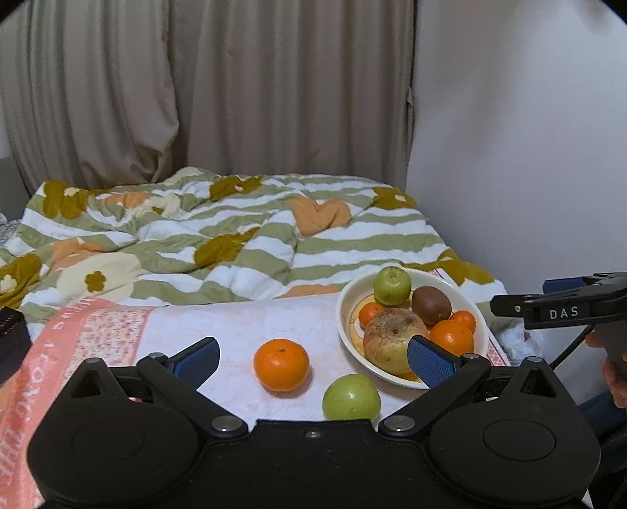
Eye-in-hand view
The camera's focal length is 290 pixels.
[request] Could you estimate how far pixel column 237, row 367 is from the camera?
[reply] 31.4 centimetres
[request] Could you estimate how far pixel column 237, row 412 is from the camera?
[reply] 26.9 centimetres
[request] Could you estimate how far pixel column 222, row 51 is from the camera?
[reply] 97.1 centimetres
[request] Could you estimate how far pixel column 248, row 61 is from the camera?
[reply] 102.1 centimetres
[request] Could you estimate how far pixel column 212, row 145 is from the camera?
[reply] 124.8 centimetres
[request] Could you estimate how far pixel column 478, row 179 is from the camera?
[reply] 85.6 centimetres
